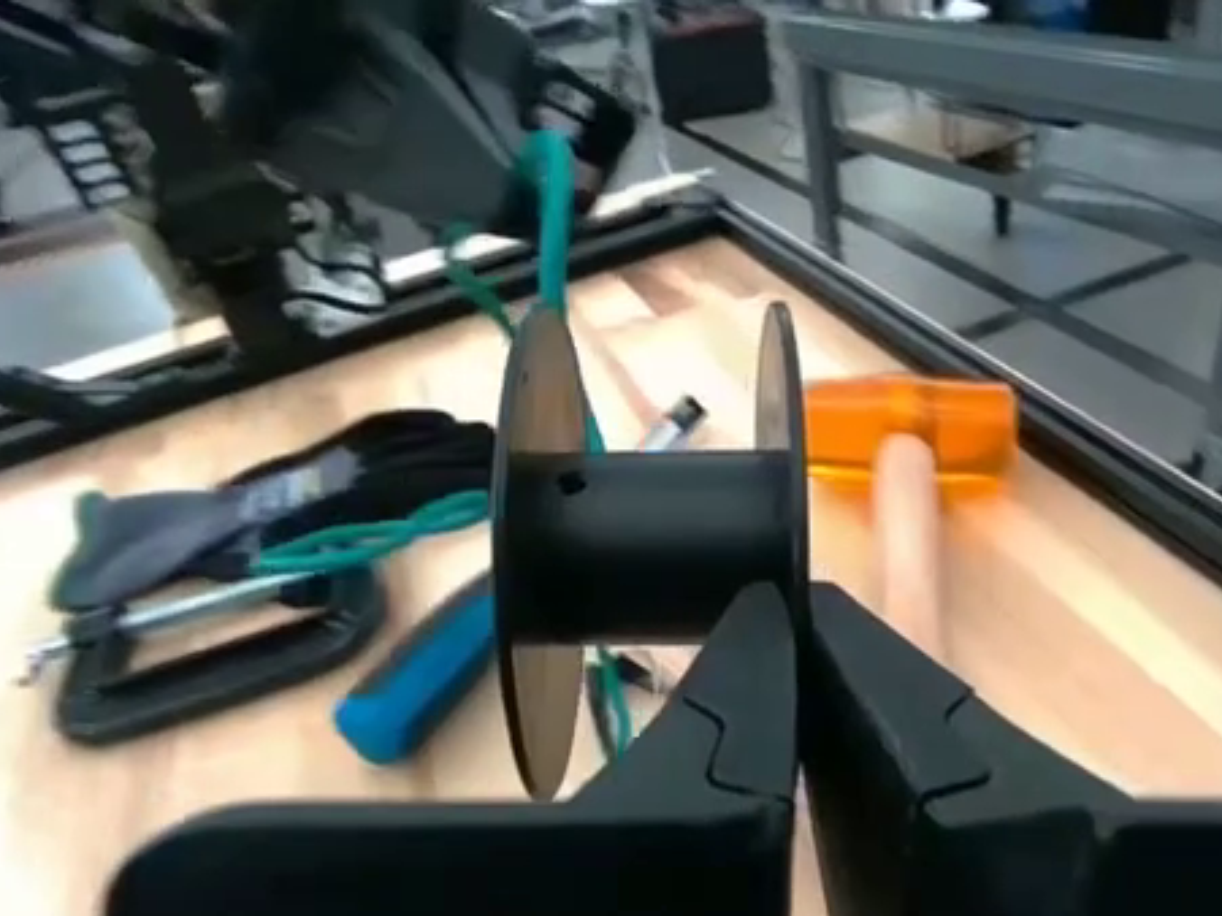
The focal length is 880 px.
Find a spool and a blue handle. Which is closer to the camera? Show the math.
Spool: at (635, 532), depth ~ 12.0 cm
Blue handle: at (407, 695), depth ~ 33.6 cm
Comparison: 12.0 < 33.6
Closer: spool
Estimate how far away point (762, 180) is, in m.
3.171
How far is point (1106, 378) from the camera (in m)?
1.811
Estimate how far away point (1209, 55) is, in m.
1.152
